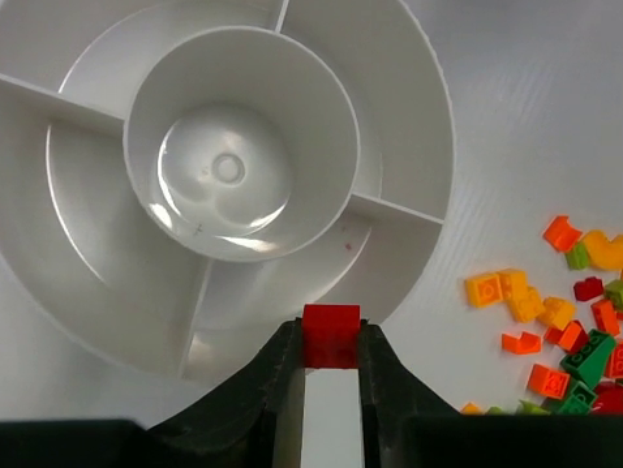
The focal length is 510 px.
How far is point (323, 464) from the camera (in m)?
0.277
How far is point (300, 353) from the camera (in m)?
0.126
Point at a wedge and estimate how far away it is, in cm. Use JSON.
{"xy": [275, 287], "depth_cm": 24.8}
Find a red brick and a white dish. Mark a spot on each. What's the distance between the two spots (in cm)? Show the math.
Red brick: pixel (330, 329), depth ~ 14.1 cm
White dish: pixel (14, 226), depth ~ 15.2 cm
Difference in the image plane ~ 10.0 cm
Depth difference = 15.2 - 14.1 = 1.1 cm
Straight-line distance = sqrt(difference in the image plane**2 + depth difference**2) = sqrt(10.0**2 + 1.1**2) = 10.1 cm
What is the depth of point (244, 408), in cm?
8.5
